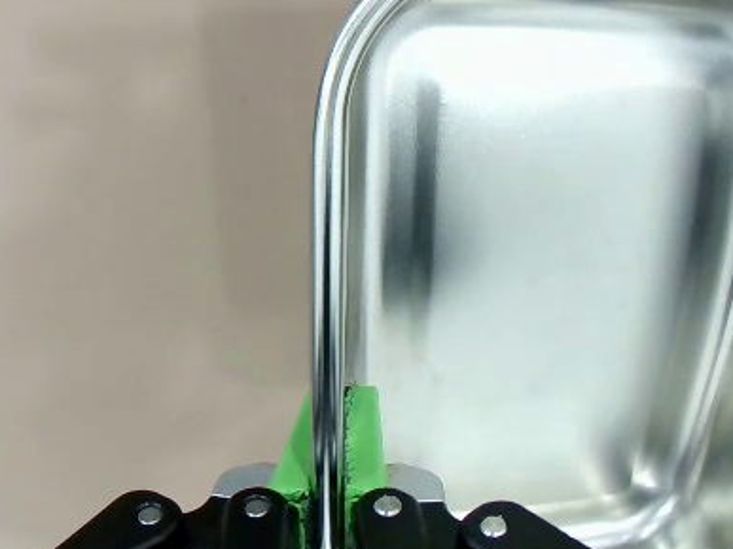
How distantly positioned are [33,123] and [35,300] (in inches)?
3.80

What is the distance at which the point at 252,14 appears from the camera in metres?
0.327

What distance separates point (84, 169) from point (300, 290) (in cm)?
13.2

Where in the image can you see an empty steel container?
(616, 267)

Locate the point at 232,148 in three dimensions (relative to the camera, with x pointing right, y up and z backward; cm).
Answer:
(-6.8, 6.4, -34.2)

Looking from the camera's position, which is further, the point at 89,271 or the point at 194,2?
the point at 89,271

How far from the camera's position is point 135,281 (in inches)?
13.86

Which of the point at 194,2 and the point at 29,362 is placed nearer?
the point at 194,2

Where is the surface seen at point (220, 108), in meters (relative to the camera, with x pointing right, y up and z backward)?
(-0.074, 0.084, -0.336)

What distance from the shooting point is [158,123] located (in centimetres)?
33.3

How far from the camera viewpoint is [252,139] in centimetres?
34.3

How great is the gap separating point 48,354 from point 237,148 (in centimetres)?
15.8

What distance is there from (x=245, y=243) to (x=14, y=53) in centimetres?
16.0

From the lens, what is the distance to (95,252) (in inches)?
13.57

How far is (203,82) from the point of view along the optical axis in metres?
0.332

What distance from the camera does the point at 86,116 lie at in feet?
1.071

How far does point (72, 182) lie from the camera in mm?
334
